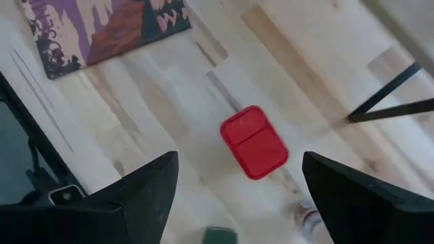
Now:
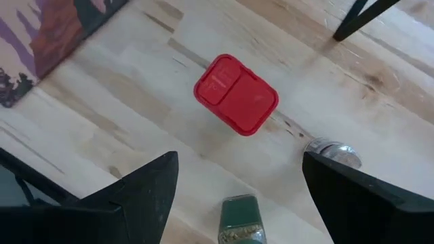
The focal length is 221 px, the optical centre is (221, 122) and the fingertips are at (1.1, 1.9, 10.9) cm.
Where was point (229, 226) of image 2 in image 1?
out of view
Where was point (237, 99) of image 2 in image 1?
[254, 147]
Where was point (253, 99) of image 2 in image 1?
[267, 150]
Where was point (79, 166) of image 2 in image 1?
[89, 151]
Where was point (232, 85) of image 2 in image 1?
[255, 133]
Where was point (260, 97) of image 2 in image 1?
[273, 151]
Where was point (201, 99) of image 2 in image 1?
[223, 135]
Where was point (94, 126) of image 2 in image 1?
[116, 120]
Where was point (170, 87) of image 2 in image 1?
[196, 111]
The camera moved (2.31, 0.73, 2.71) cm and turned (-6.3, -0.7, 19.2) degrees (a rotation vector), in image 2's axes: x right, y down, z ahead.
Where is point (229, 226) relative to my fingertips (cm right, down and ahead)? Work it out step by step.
In image 1: out of view, so can't triangulate
Depth by eye: about 20.6 cm
Right of the camera = (x - centre x) * depth / focal length = (229 - 221) * 20.6 / 221 = 0.7 cm
Down from the camera = (y - centre y) * depth / focal length = (226 - 122) * 20.6 / 221 = 9.7 cm
From the fingertips = (right, down, depth) - fingertips = (0.7, 9.7, 20.6) - (1.1, 1.9, 10.9) = (-0.4, 7.8, 9.7) cm
Between the fingers? no
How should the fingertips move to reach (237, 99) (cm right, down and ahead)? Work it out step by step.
In image 1: (254, 147)
Lens distortion: small
Without the rotation = (254, 147) rotated by (6.3, 0.7, -19.2) degrees = (259, 110)
Parallax in x = 259 - 237 = 22 px
Pixels from centre = 259 - 221 = 38 px
Depth = (focal length * move right - pixels from centre * move ahead) / parallax = (221 * 2.31 - 38 * 2.71) / 22 = (510.51 - 102.98) / 22 = 407.53 / 22 = 18.5 cm
Right of the camera = (x - centre x) * depth / focal length = (237 - 221) * 18.5 / 221 = 1.3 cm
Down from the camera = (y - centre y) * depth / focal length = (99 - 122) * 18.5 / 221 = -1.9 cm
From the fingertips = (right, down, depth) - fingertips = (1.3, -1.9, 18.5) - (1.1, 1.9, 10.9) = (0.2, -3.8, 7.6) cm
Between the fingers? no
